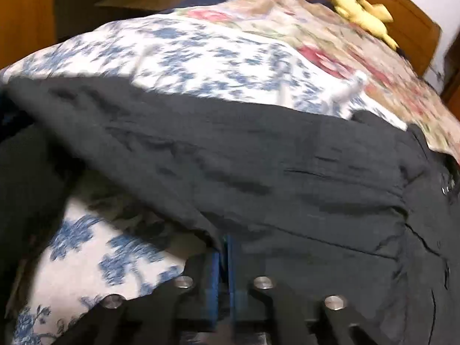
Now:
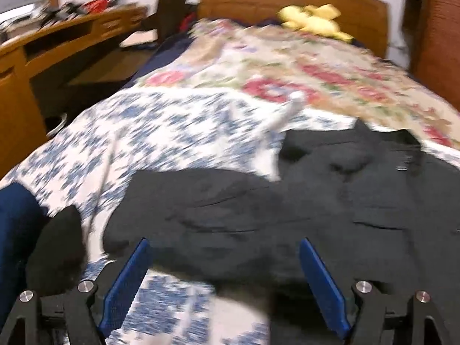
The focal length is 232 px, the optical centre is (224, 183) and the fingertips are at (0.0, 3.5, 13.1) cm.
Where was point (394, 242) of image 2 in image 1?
[437, 268]
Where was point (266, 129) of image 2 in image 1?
[333, 98]
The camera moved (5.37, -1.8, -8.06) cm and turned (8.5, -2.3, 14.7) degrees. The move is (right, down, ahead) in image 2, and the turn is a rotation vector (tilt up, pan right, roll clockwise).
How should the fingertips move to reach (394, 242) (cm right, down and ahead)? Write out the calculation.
In image 1: (437, 268)
Lens distortion: too large to triangulate
Depth ≈ 21.4 cm
Right of the camera ≈ 20.3 cm
Down from the camera ≈ 7.1 cm
From the fingertips = (right, down, depth) − fingertips = (20.3, 7.1, 21.4) − (0.0, 3.5, 13.1) = (20.3, 3.6, 8.3) cm
Between the fingers? no
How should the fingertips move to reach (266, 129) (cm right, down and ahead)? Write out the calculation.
In image 1: (333, 98)
Lens distortion: too large to triangulate
Depth ≈ 34.0 cm
Right of the camera ≈ 6.3 cm
Down from the camera ≈ -8.2 cm
From the fingertips = (right, down, depth) − fingertips = (6.3, -8.2, 34.0) − (0.0, 3.5, 13.1) = (6.3, -11.7, 20.9) cm
Between the fingers? no
